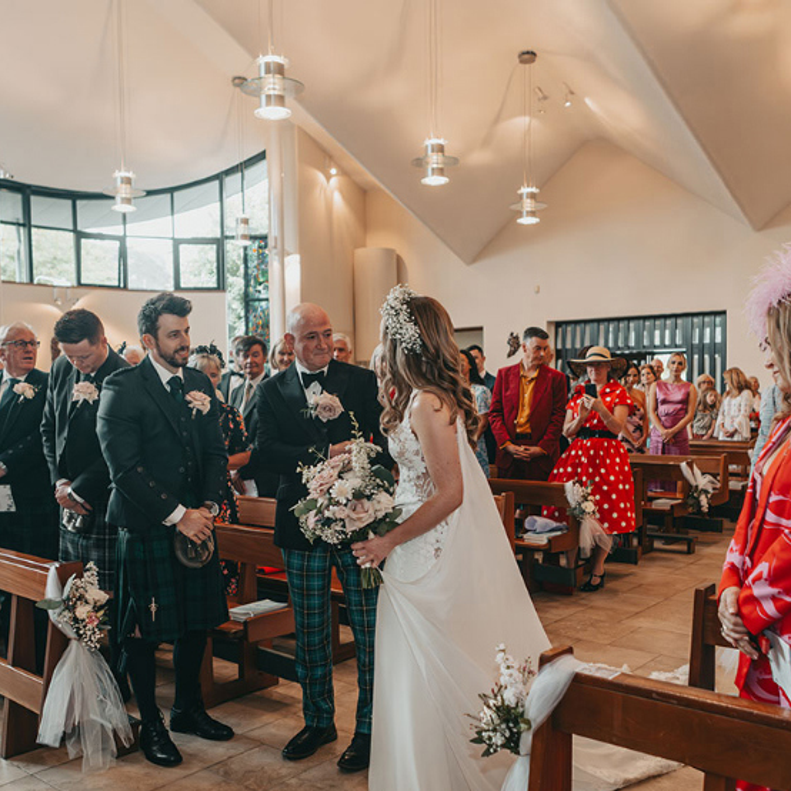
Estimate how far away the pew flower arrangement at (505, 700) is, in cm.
172.8
